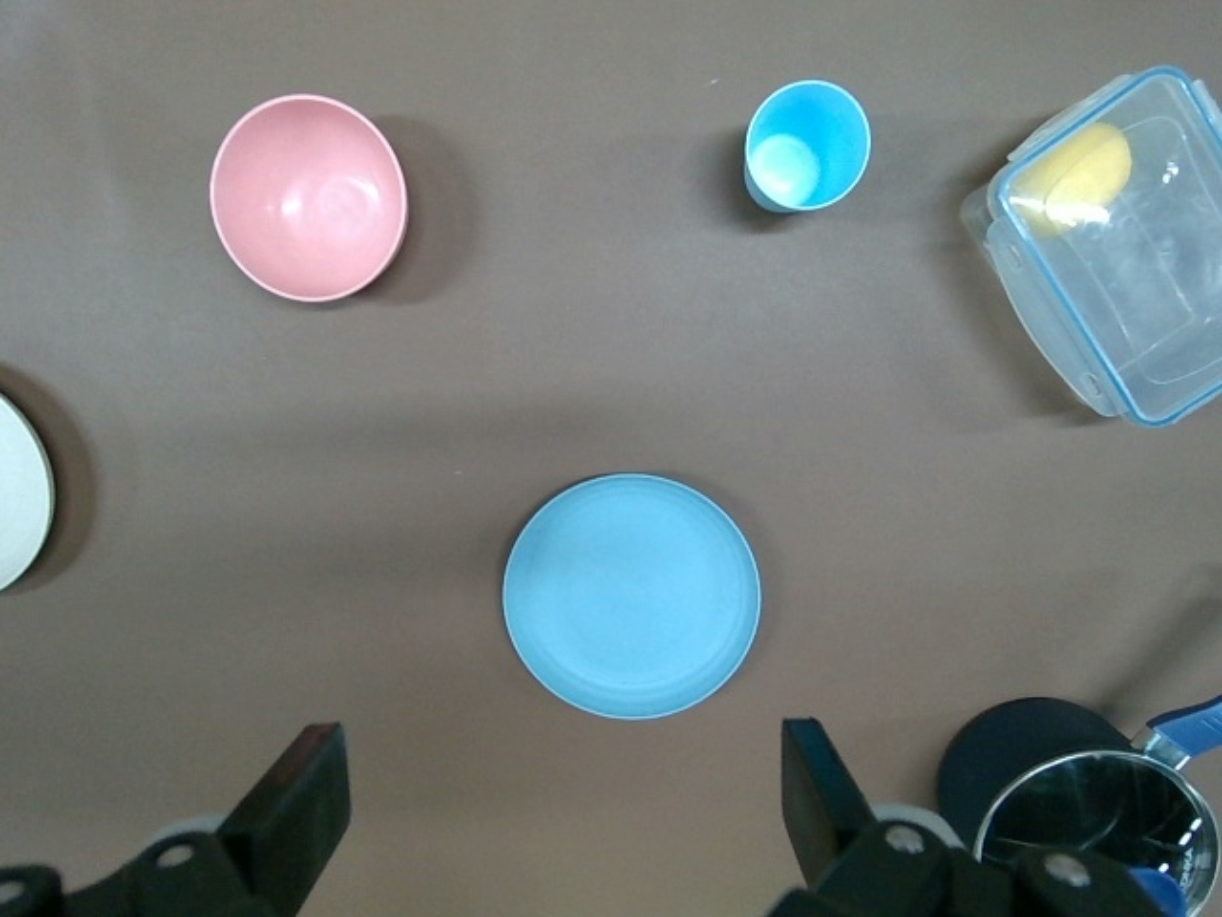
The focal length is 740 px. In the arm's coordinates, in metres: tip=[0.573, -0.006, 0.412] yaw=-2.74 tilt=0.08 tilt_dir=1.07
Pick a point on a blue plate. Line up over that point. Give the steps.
Blue plate: pixel (632, 595)
Where the gripper would land: (630, 448)
Offset right in the image ~ 0.002 m
Offset up in the image ~ -0.119 m
Image right, in the arm's axes = (cos(yaw), sin(yaw)) = (cos(-2.74), sin(-2.74)) = (-0.920, -0.391)
Image up, in the arm's axes = (-sin(yaw), cos(yaw)) = (0.391, -0.920)
Move = offset right * image right + offset up * image up = 0.002 * (-0.920, -0.391) + (-0.119) * (0.391, -0.920) = (-0.048, 0.109) m
Target = tip + move = (0.573, -0.006) + (-0.048, 0.109) = (0.525, 0.103) m
Length of the move = sqrt((-0.048)**2 + 0.109**2) = 0.119 m
Lined up before moving (within 0.02 m)? 0.119 >= 0.02, so no
